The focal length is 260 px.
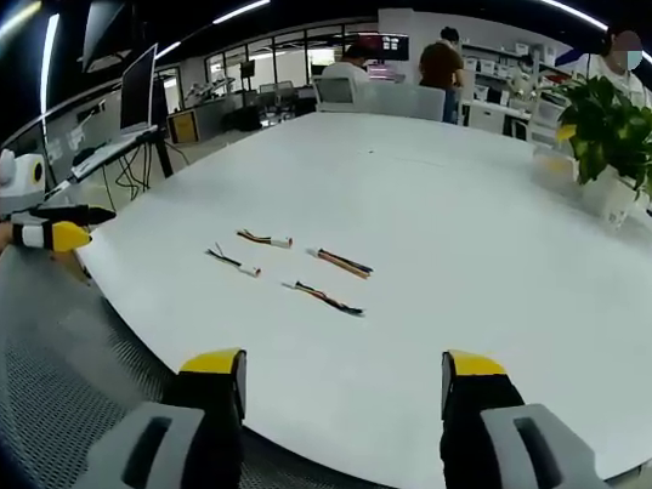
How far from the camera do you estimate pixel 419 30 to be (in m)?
3.85

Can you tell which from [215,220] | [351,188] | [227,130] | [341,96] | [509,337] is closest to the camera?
[509,337]

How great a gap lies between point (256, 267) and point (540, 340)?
32.5cm

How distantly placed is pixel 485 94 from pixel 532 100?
150.4 cm

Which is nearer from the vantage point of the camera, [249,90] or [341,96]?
[341,96]

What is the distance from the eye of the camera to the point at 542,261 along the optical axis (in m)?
0.26

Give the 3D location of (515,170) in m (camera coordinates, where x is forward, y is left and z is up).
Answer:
(0.515, -0.490, 0.194)

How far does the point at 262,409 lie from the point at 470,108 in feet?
9.85

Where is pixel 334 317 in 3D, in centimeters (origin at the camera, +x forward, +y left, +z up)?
(23.4, -0.8, -6.8)

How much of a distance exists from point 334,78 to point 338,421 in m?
2.50

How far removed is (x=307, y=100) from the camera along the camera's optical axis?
14.345 feet

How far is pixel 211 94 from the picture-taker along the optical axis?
15.402 ft

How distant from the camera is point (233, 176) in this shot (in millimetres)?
544

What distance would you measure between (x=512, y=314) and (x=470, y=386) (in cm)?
19.4

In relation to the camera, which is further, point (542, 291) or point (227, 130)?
point (227, 130)

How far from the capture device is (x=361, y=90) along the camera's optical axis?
1151 millimetres

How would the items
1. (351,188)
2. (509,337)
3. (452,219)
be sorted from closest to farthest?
(509,337), (452,219), (351,188)

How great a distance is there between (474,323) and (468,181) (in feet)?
1.17

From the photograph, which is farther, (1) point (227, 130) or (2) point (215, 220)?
(1) point (227, 130)

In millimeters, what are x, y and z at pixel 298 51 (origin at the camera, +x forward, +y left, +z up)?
(5060, 758, 4806)

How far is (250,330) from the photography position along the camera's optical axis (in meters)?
0.23

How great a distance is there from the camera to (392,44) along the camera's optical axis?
2.49 meters

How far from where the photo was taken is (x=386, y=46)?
252.3cm
